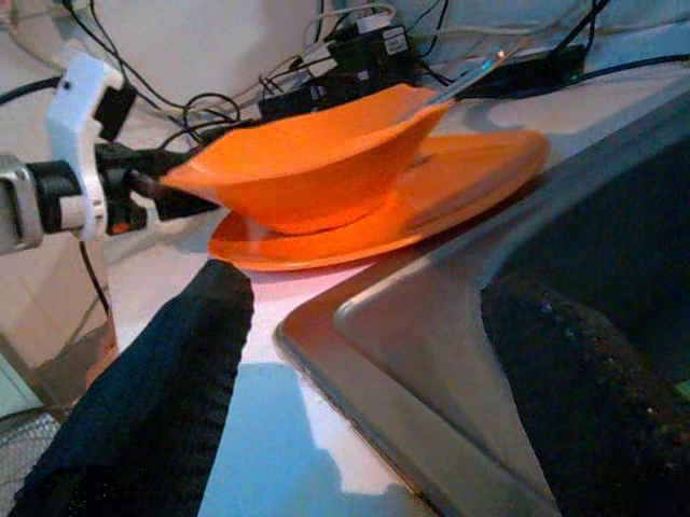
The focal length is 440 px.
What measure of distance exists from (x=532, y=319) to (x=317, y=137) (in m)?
0.299

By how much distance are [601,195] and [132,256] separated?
0.367 m

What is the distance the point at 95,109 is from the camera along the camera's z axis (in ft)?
0.949

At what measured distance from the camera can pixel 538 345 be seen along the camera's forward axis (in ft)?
0.260

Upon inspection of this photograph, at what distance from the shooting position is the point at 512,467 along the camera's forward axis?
0.113 metres

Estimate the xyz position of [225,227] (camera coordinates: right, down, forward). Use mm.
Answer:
(-87, -20, 316)

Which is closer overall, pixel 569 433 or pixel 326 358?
pixel 569 433

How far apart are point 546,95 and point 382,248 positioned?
0.351 metres

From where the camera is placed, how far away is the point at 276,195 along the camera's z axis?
0.793 feet

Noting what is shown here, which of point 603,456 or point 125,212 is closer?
point 603,456

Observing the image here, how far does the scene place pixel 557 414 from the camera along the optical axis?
7.3cm

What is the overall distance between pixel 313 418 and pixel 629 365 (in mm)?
111

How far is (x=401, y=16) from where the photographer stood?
2.270 feet

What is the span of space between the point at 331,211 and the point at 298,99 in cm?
35.0

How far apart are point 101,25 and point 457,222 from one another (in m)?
0.695

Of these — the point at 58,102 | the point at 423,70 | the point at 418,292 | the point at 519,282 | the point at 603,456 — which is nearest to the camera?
the point at 603,456

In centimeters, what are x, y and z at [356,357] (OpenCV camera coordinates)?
(0.5, 4.1, 17.1)

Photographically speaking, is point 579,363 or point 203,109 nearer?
point 579,363

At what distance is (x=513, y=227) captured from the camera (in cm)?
23.4

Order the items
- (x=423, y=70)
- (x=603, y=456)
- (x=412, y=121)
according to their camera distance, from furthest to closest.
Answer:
(x=423, y=70) → (x=412, y=121) → (x=603, y=456)

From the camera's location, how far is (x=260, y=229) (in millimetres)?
310

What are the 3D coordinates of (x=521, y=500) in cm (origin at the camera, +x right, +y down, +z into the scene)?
(4.3, 6.0, 10.5)

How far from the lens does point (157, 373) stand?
63 mm
